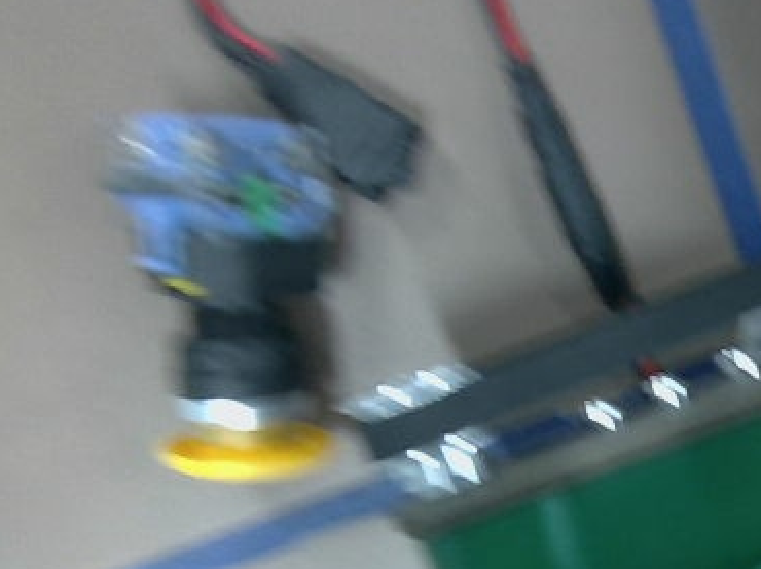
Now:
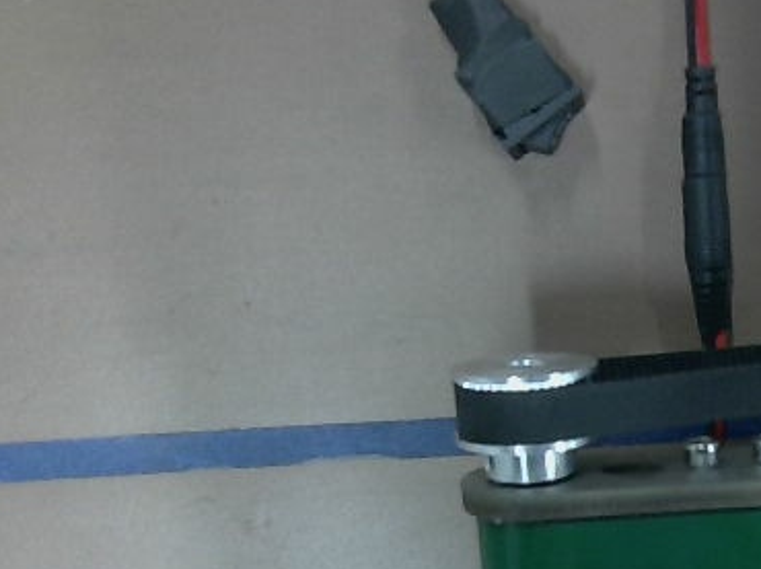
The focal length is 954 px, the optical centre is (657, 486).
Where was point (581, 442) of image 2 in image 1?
[490, 439]
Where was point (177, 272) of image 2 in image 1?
[129, 409]
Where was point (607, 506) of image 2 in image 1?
[527, 491]
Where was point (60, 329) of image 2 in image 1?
[48, 493]
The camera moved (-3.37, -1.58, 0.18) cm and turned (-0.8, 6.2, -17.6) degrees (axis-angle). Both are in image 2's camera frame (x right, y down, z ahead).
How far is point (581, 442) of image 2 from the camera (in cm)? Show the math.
In image 1: (490, 439)
Lens distortion: small
Corrected for the turn = (490, 439) rotated by (0.8, -6.2, 17.6) degrees = (407, 359)
Shift in x = 407 - 581 = -174 px
Pixels from centre = 407 - 657 = -250 px
Depth = (focal length * move right - pixels from centre * move ahead) / shift = (954 * (-3.37) - (-250) * 0.18) / (-174) = (-3214.98 - (-45)) / (-174) = -3169.98 / (-174) = 18.2 cm
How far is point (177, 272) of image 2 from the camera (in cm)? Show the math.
In image 1: (129, 409)
Lens distortion: small
Corrected for the turn = (129, 409) rotated by (0.8, -6.2, 17.6) degrees = (40, 207)
Shift in x = 40 - 177 = -137 px
Pixels from centre = 40 - 657 = -617 px
Depth = (focal length * move right - pixels from centre * move ahead) / shift = (954 * (-3.37) - (-617) * 0.18) / (-137) = (-3214.98 - (-111.06)) / (-137) = -3103.92 / (-137) = 22.7 cm
